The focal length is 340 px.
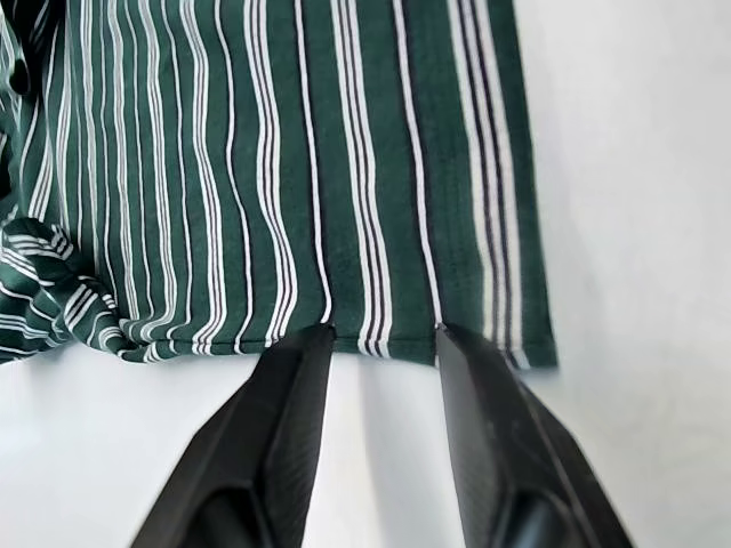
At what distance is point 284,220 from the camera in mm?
131

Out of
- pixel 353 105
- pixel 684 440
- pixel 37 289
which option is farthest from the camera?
pixel 37 289

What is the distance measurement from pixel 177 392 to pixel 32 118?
0.257 m

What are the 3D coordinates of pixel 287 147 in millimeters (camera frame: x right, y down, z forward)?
(-32, -55, 128)

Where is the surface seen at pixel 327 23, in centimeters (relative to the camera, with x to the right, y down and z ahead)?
(-1.6, -9.2, 11.7)

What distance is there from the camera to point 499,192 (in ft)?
0.299

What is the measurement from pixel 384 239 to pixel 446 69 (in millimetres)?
50

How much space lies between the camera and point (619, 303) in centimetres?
8.6

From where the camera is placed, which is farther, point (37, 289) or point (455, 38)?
point (37, 289)

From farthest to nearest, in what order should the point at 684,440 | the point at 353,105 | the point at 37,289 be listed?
the point at 37,289 > the point at 353,105 > the point at 684,440

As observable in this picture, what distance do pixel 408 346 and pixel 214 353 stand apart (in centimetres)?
9.6

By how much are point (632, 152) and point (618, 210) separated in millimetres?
14

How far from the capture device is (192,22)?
15.8cm

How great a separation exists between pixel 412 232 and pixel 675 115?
0.067 metres

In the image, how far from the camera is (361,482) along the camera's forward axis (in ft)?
0.407

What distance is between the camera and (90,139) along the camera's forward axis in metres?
0.219

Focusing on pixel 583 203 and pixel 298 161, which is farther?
pixel 298 161

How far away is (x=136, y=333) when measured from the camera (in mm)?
193

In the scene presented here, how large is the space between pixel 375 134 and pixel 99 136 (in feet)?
0.667

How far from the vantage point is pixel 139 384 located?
0.199 m

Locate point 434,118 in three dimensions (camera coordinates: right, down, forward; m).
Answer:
(0.017, -0.051, 0.099)

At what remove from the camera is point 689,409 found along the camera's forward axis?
3.12 inches

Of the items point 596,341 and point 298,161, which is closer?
point 596,341
